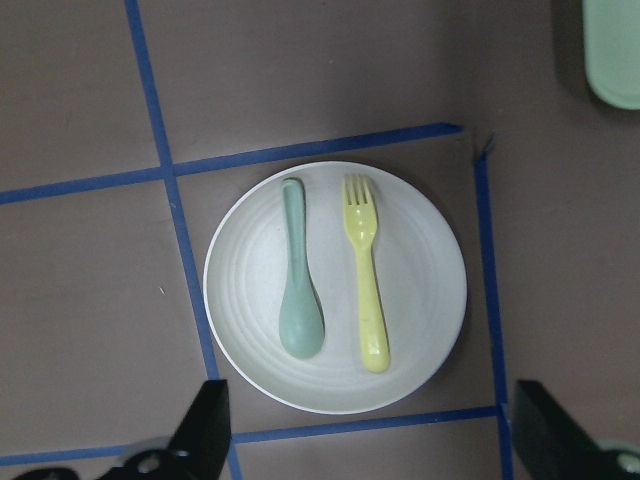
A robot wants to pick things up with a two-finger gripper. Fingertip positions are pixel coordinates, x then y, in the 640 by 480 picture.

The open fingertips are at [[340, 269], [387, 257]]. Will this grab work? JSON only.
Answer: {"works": true}

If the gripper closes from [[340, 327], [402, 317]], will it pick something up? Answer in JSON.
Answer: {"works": true}

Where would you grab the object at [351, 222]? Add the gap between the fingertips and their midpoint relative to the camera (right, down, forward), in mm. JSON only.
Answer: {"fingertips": [[343, 281], [389, 277]], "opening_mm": 37, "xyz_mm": [31, 33, 382]}

